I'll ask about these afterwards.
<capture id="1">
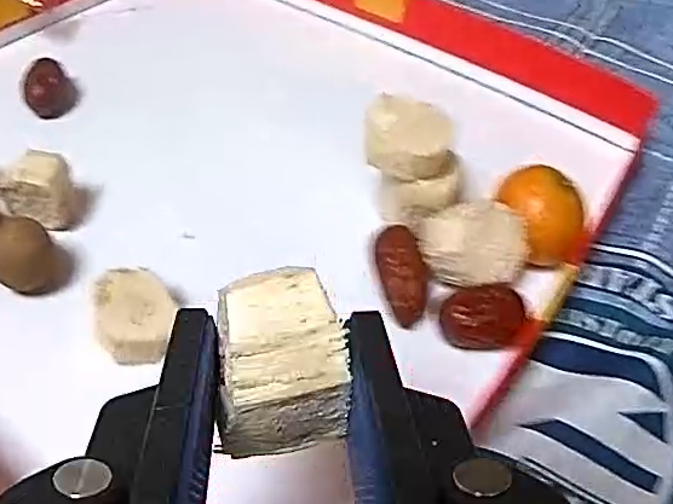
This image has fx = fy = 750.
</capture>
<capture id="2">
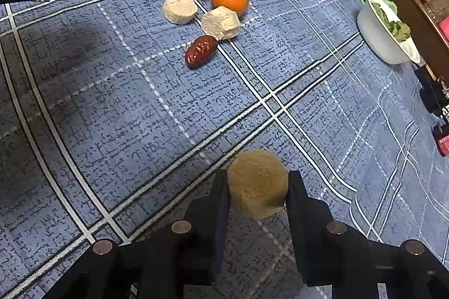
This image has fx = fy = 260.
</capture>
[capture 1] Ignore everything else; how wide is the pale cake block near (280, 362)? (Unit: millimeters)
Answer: The pale cake block near (280, 362): about 18 millimeters.
